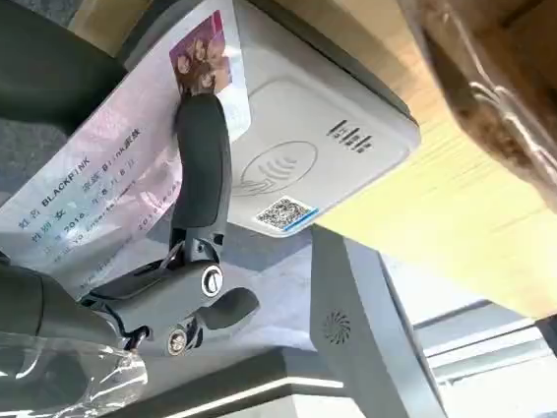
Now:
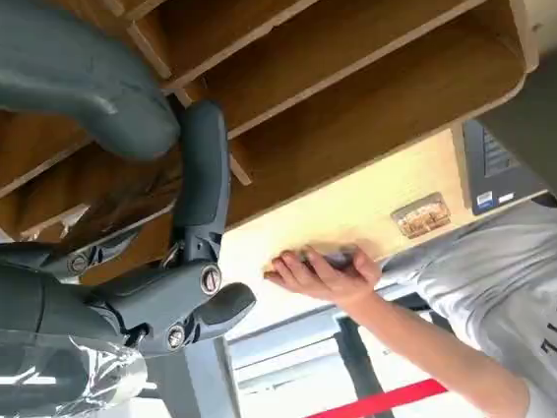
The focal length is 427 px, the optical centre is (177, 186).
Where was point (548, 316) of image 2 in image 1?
out of view
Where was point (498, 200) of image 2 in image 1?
out of view
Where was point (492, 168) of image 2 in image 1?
out of view
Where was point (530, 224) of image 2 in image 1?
out of view
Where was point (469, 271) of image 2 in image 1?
out of view
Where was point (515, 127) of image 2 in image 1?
out of view
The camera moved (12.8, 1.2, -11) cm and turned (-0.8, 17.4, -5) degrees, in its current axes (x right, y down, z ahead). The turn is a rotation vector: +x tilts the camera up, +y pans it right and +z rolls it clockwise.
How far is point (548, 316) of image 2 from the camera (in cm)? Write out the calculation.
Same point in image 1: out of view, so can't triangulate
Depth by eye ~ 72.9 cm
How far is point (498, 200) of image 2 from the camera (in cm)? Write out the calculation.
Same point in image 1: out of view, so can't triangulate
Depth by eye ~ 49.1 cm
